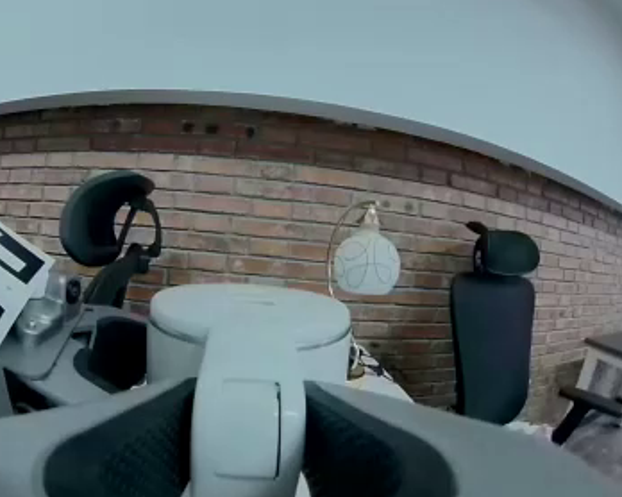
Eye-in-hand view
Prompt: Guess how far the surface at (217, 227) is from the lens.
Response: I'd say 72.8 centimetres.

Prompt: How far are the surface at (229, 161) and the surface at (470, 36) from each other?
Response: They're about 85.1 centimetres apart.

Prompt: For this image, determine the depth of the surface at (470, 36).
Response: The surface at (470, 36) sits about 67.7 centimetres away.

